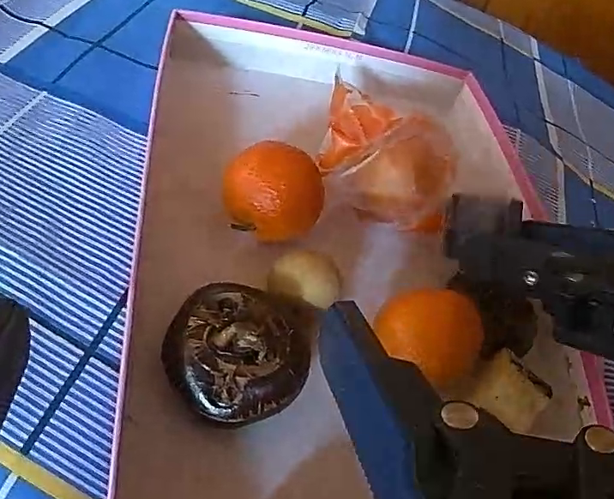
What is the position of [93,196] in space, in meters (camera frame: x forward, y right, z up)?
(0.203, -0.087, 0.021)

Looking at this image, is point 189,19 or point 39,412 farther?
point 189,19

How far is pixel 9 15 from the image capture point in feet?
0.833

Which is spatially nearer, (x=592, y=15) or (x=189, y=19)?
(x=189, y=19)

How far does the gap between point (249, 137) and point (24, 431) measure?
0.166m

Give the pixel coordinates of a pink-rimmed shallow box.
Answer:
(152, 171)

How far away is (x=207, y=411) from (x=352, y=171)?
0.105 meters

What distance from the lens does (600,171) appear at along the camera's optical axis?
37.0 centimetres

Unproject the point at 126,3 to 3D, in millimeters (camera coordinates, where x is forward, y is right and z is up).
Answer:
(295, -111, 157)

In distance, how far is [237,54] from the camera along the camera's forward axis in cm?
27.5

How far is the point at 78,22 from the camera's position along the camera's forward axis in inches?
10.61

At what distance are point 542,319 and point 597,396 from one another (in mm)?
52

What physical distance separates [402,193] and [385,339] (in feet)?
0.206

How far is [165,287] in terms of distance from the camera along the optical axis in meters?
0.185

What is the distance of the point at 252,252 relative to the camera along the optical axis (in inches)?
8.24

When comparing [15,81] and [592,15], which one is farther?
[592,15]

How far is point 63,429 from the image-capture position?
0.148 metres

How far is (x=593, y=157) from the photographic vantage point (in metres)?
0.379
